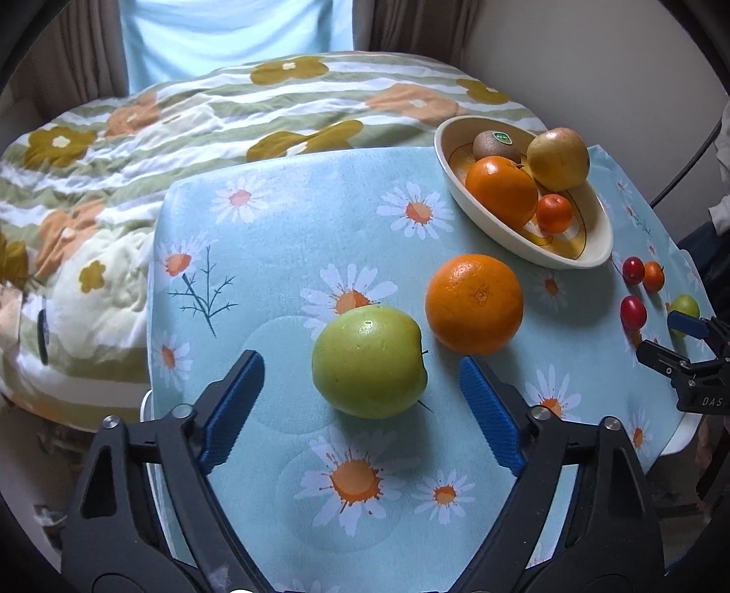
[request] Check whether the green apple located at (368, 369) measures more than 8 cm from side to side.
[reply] no
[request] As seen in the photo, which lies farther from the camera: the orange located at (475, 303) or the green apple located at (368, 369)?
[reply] the orange
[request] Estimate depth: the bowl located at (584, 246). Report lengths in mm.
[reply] about 207 mm
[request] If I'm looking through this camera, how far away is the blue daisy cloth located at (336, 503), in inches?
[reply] about 4.4 in
